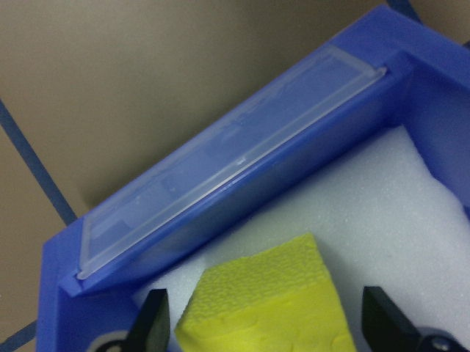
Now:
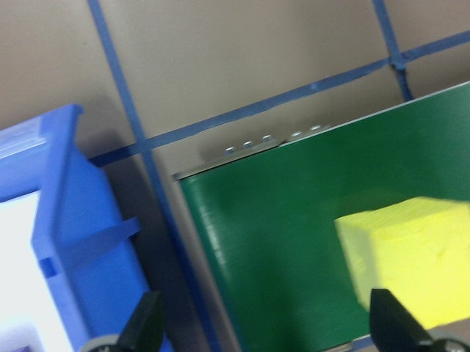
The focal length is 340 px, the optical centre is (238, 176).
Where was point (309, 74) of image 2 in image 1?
out of view
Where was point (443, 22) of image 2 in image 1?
out of view
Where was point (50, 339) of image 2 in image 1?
out of view
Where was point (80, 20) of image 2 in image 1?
out of view
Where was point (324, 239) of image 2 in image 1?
out of view
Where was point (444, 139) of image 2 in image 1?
out of view
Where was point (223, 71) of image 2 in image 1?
out of view
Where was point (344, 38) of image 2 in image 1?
out of view
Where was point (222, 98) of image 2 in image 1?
out of view
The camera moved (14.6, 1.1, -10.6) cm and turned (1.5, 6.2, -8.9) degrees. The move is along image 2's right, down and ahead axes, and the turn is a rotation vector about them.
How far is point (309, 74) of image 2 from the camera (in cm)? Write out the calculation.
In image 1: out of view, so can't triangulate
Estimated depth: about 30.4 cm
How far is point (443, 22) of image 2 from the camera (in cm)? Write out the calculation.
In image 1: out of view, so can't triangulate
Estimated depth: about 29.8 cm
